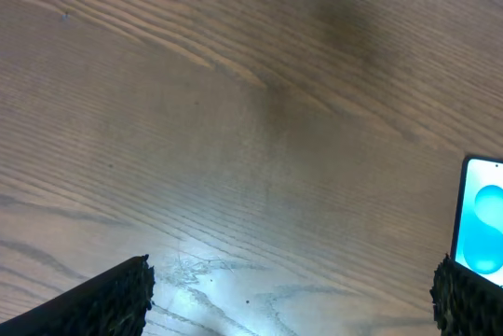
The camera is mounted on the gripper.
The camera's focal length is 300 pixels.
<question>Could you estimate how far the phone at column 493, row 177 is from the camera?
A) 18.9 centimeters
B) 34.5 centimeters</question>
<answer>B)</answer>
<question>is the gripper right of the phone
A) Yes
B) No</question>
<answer>B)</answer>
